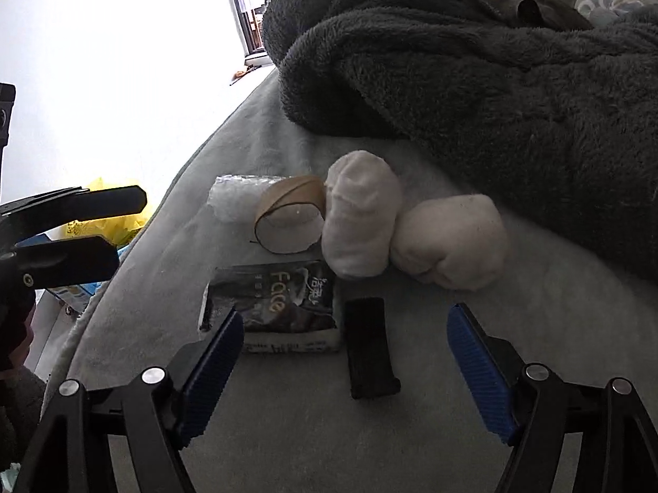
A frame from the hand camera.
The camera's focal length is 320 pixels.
**Reading the picture as a north-up map, is the cardboard roll further north than the black strip? Format: JSON**
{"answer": "yes"}

**Switching sharp focus from the black strip to the cardboard roll, should the focus distance move farther or nearer? Format: JSON**
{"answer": "farther"}

**If objects were handed over in order from the top of the image to the bottom, which of the black strip or the cardboard roll would be handed over last? Format: JSON**
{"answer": "the black strip"}

**If the camera fired its flash, would the cardboard roll catch less of that light than the black strip? Format: JSON**
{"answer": "yes"}

